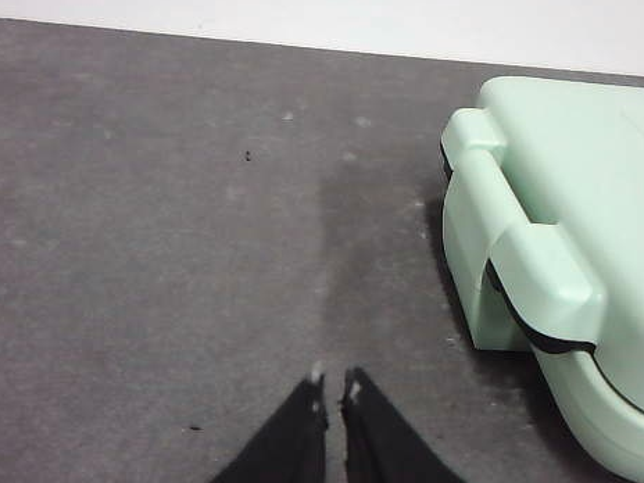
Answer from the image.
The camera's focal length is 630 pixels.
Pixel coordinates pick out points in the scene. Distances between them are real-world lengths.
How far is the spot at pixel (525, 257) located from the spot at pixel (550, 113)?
roughly 133 mm
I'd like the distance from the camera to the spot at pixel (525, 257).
I'd say 244 mm.
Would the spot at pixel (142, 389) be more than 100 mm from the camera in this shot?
Yes
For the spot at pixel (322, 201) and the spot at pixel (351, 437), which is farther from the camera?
I think the spot at pixel (322, 201).
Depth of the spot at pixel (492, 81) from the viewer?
About 380 mm.
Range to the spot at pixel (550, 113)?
It's 342 mm away.
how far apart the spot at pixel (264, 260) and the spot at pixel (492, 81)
Around 175 mm, point to point.
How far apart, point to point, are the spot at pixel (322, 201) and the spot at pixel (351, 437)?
It's about 317 mm.
